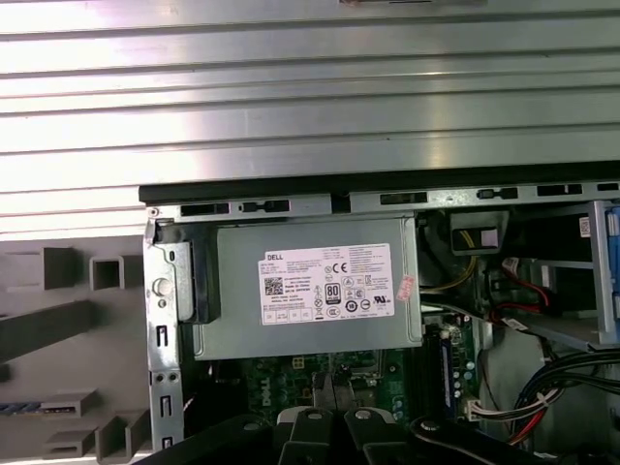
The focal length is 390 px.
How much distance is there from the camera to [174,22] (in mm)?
388

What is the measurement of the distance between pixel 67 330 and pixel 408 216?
1.024 ft

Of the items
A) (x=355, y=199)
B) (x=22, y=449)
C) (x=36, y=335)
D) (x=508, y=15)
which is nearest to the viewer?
(x=355, y=199)

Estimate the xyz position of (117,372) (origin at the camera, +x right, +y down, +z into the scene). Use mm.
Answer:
(-186, 131, 371)

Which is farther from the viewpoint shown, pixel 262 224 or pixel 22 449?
pixel 22 449

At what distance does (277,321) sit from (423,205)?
0.107 meters

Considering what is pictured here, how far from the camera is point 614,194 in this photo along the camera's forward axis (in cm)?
22.1

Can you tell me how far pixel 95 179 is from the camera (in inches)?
15.09

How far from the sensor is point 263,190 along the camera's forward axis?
0.215 metres

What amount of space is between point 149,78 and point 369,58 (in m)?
0.225

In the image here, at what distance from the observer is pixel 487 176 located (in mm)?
218

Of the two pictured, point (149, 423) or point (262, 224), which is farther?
point (149, 423)

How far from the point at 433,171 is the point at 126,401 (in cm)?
35.1

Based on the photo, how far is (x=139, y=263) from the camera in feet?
1.197

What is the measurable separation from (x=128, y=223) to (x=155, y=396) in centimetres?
22.5

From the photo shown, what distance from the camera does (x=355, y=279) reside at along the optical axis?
225 millimetres

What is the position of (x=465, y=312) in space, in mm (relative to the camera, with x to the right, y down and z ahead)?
(147, 70, 359)

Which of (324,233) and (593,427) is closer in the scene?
(324,233)

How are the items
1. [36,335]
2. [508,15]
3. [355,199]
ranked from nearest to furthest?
[355,199], [36,335], [508,15]

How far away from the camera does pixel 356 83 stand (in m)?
0.391

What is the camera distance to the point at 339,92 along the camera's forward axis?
39.0 centimetres

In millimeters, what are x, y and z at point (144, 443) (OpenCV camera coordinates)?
(-155, 194, 359)

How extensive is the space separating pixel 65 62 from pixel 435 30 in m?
0.380
